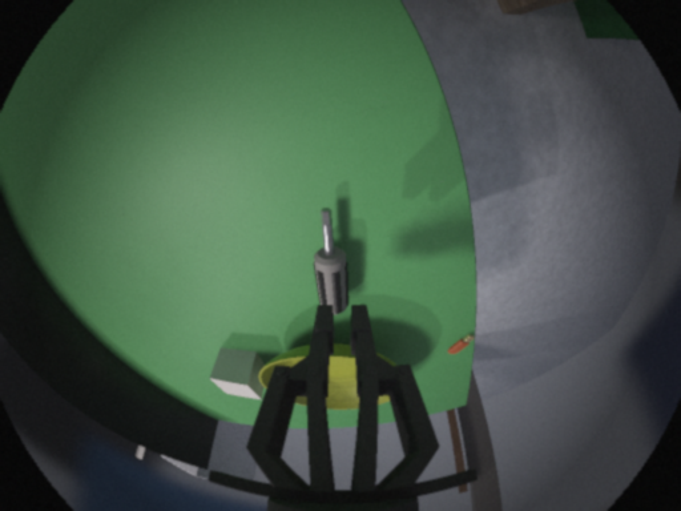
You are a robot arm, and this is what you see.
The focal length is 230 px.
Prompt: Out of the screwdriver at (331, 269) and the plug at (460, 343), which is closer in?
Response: The screwdriver.

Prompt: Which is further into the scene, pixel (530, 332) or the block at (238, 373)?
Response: Pixel (530, 332).

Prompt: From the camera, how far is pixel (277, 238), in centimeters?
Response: 17.6 centimeters.

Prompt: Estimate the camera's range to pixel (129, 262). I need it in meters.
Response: 0.198 meters.

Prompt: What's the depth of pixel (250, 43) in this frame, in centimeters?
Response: 9.0 centimeters.

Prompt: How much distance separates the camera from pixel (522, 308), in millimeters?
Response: 1483 millimeters.

